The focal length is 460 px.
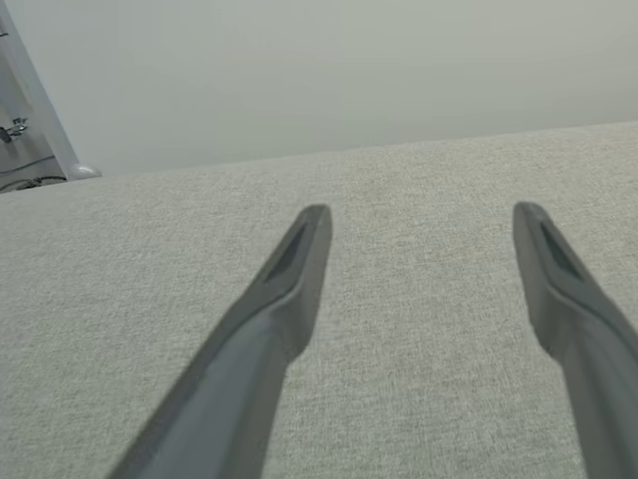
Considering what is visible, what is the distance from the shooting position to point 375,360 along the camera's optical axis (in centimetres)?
20.8

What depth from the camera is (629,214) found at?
0.819 feet

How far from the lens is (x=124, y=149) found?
2.163 ft

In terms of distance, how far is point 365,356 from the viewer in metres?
0.210

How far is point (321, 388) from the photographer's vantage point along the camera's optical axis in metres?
0.204

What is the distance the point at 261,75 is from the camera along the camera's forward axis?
569 millimetres

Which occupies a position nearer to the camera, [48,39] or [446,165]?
[446,165]

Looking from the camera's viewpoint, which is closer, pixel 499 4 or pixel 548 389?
pixel 548 389

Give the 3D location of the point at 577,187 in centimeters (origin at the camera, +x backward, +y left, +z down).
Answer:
(-28.0, -17.1, -3.4)

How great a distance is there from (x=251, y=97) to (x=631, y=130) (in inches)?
17.18

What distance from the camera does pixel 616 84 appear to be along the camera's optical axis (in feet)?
1.727

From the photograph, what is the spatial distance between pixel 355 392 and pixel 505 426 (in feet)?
0.201

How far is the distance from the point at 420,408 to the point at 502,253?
10.1cm

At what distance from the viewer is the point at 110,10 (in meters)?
0.536

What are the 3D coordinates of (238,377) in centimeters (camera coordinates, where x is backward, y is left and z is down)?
(-7.1, 1.1, 1.9)

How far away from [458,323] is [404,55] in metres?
0.415

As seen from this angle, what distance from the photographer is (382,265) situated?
0.252 meters

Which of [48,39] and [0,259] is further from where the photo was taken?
[48,39]

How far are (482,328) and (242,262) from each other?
0.137 metres

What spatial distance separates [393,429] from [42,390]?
6.21 inches

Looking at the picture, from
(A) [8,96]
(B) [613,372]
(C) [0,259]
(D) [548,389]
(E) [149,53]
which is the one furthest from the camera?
(A) [8,96]

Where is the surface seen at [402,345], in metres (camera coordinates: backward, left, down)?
(-0.211, -0.038, 0.048)

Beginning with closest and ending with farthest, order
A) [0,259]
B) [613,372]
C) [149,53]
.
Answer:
1. [613,372]
2. [0,259]
3. [149,53]
